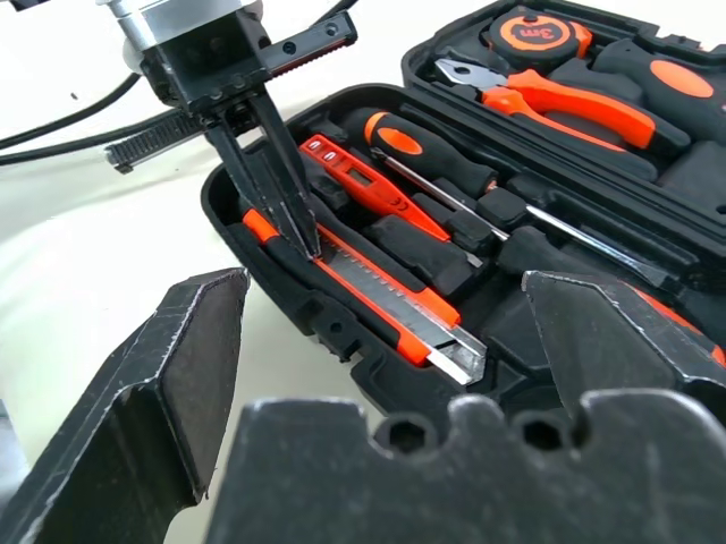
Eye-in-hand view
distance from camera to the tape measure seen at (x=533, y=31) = 29 cm.
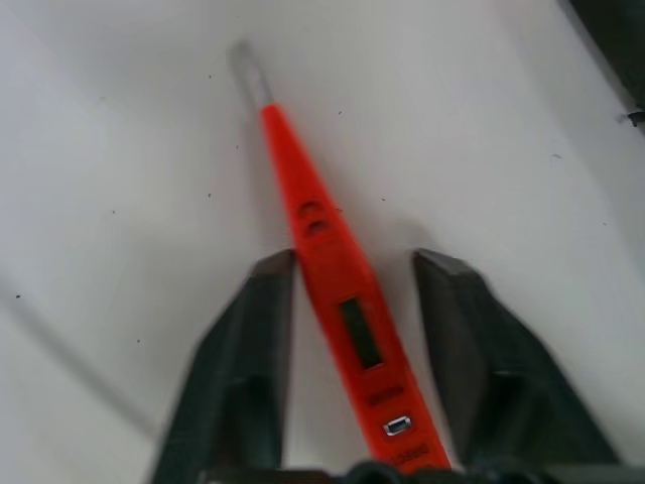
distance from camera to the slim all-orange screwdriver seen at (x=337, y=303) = 9 cm.
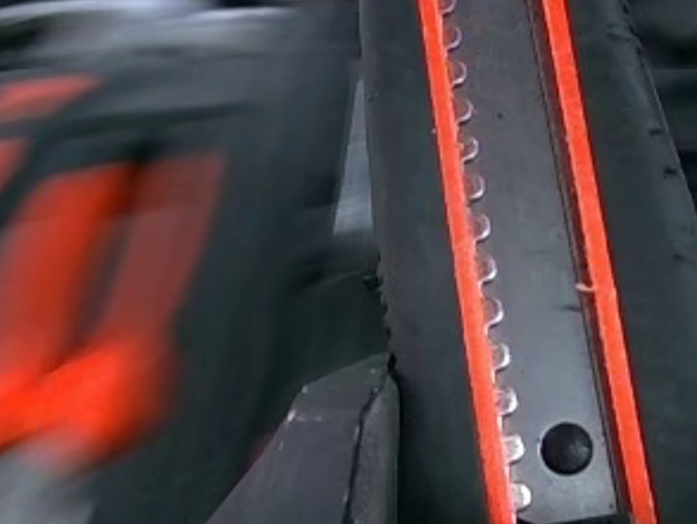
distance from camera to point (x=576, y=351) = 9 cm.
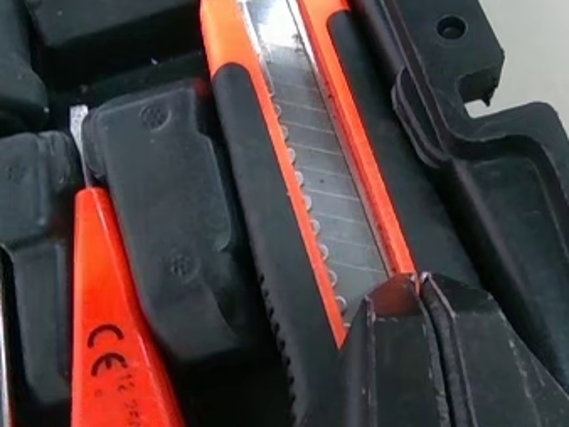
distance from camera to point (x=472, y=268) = 10 cm.
